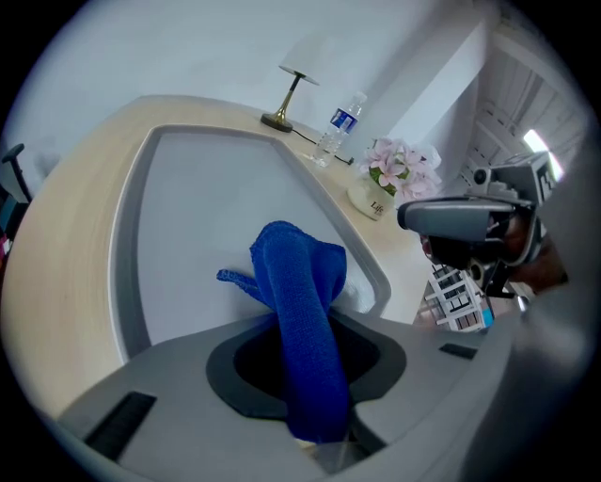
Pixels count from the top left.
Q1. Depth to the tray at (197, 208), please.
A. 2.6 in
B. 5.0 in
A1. B.

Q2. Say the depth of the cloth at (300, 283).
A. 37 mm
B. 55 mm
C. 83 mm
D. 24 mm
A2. C.

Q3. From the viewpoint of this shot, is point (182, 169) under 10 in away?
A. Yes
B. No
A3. A.

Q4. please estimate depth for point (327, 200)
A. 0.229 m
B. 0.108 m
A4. A.

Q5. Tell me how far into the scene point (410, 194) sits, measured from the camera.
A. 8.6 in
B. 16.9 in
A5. A.

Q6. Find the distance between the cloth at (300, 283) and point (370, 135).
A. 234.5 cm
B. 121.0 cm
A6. B.

